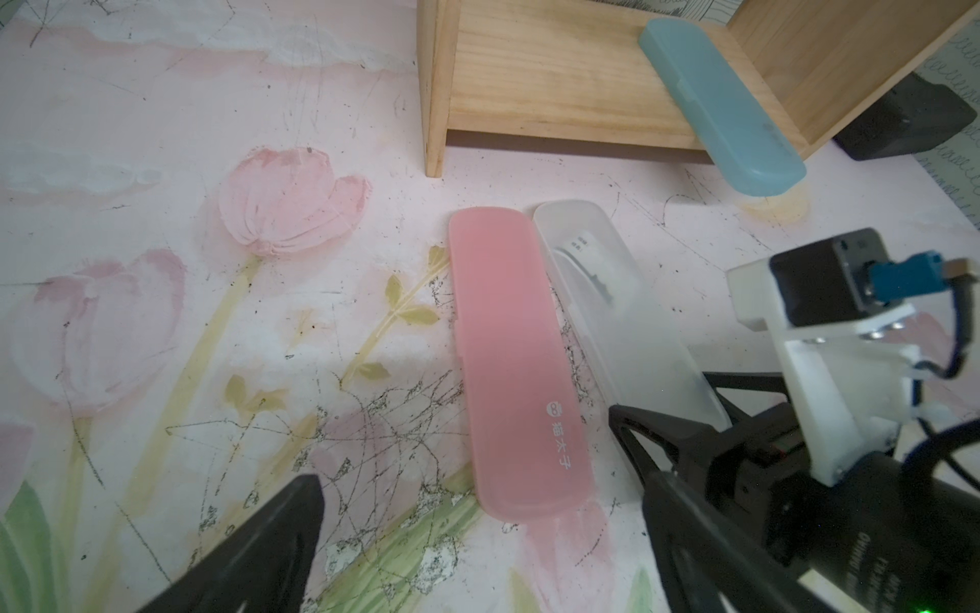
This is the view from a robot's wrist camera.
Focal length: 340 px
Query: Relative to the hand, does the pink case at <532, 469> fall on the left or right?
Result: Right.
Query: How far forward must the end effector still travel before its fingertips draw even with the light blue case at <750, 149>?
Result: ~252 millimetres.
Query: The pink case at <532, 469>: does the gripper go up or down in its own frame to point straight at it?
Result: Down.
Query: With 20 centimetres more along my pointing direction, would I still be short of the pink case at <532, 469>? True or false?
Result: False.
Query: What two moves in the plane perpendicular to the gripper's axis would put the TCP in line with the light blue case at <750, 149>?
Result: Right: 228 millimetres / up: 62 millimetres.
